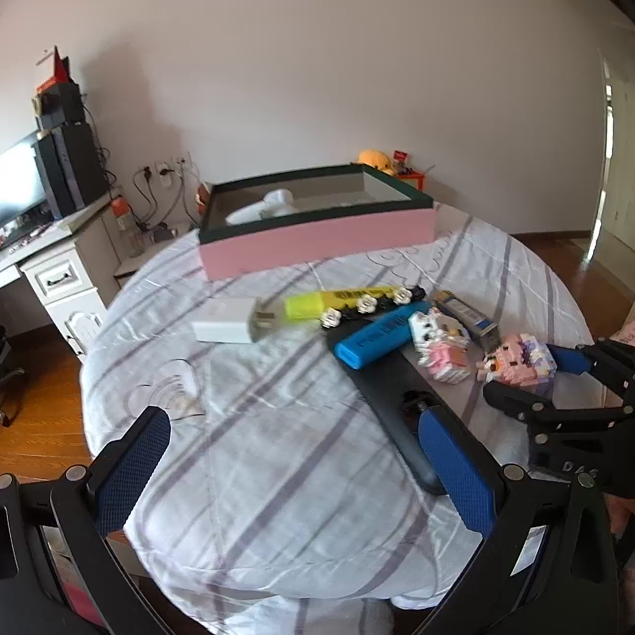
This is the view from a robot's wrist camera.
Measure the white adapter at column 232, row 320 for me, longest side.
Answer: It's 7.0 centimeters long.
closer one? the white adapter at column 232, row 320 / the white striped cloth at column 281, row 514
Answer: The white striped cloth is the nearer one.
Camera distance of the pink box at column 351, row 208?
Answer: The pink box at column 351, row 208 sits about 30.8 centimeters away.
